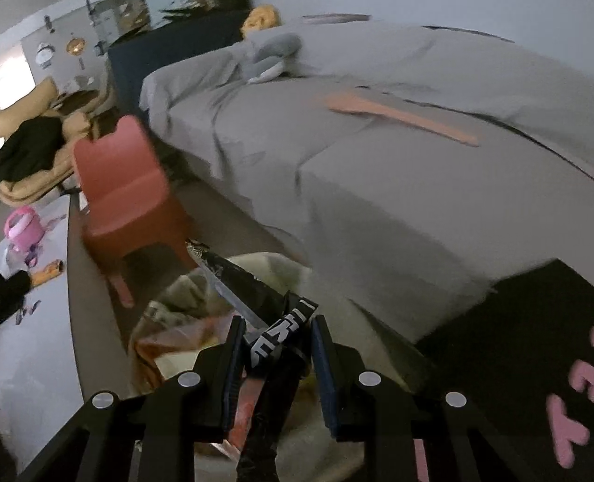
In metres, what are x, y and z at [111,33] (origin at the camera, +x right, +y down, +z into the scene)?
(-1.112, -1.321, 1.168)

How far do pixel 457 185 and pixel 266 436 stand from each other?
1.698ft

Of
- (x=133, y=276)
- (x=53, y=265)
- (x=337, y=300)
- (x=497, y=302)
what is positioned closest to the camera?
(x=337, y=300)

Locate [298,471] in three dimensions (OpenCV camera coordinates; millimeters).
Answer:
(4, 168, 162)

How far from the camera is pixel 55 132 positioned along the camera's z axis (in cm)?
124.5

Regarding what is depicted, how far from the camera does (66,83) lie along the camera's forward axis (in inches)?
102.86

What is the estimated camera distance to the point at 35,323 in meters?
0.382

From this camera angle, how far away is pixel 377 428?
5.6 cm

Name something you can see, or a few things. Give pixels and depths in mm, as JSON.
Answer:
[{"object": "black wrapper", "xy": [264, 377], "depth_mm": 110}]

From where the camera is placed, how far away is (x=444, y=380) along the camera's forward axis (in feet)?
0.773

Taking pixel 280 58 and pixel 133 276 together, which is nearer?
pixel 133 276

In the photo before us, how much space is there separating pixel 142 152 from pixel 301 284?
36.22 inches

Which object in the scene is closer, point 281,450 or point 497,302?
point 281,450

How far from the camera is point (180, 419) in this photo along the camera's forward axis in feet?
0.186

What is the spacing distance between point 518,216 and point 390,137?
35.6 cm

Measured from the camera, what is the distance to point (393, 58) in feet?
2.839

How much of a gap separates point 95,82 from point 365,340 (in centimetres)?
400.2

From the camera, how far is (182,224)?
0.886 meters
